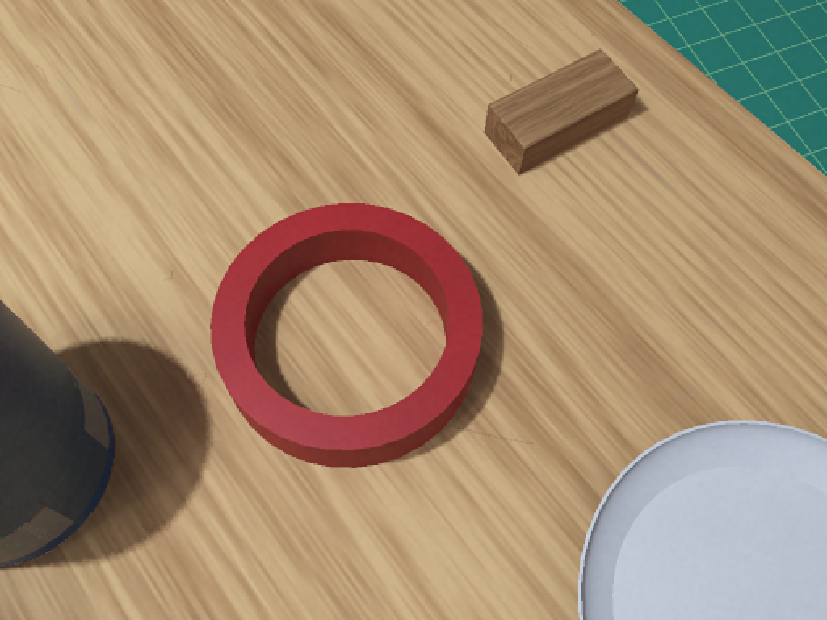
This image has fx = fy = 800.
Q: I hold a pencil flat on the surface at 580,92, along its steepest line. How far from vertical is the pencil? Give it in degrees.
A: Roughly 90 degrees.
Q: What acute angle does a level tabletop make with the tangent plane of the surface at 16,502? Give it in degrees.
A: Roughly 90 degrees.
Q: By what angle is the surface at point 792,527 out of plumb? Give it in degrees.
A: Roughly 90 degrees.
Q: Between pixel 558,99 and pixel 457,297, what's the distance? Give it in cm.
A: Roughly 10.8 cm.
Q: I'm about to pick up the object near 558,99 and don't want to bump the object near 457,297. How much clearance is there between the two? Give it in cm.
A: Roughly 5.8 cm.
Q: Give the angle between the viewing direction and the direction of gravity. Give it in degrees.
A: Roughly 26 degrees.
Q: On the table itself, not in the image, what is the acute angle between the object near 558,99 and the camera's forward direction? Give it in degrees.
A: Roughly 56 degrees.
